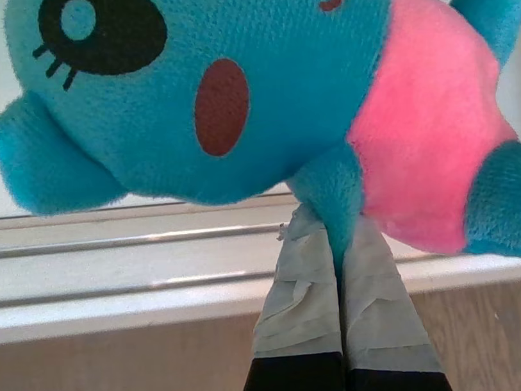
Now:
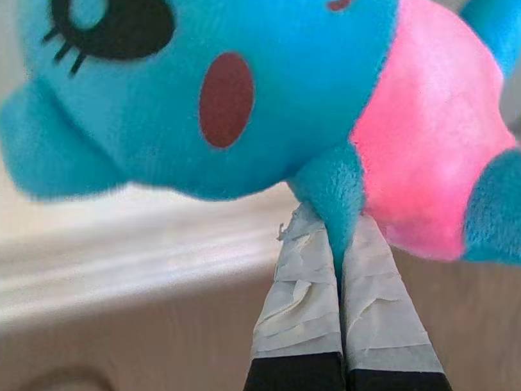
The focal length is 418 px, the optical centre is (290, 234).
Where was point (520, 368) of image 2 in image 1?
out of view
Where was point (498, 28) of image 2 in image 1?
moved
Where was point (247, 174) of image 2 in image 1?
moved
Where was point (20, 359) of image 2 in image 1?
out of view
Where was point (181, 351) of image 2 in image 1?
out of view
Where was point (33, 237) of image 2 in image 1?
out of view
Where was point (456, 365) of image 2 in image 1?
out of view
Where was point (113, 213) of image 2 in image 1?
out of view
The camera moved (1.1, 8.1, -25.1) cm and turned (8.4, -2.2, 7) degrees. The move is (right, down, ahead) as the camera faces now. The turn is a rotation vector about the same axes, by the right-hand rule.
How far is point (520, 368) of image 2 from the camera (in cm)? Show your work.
Same point in image 1: out of view, so can't triangulate
Estimated depth ≈ 65.8 cm
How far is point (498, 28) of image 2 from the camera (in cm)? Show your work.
Same point in image 1: it moved, so can't triangulate
Estimated depth ≈ 13.0 cm
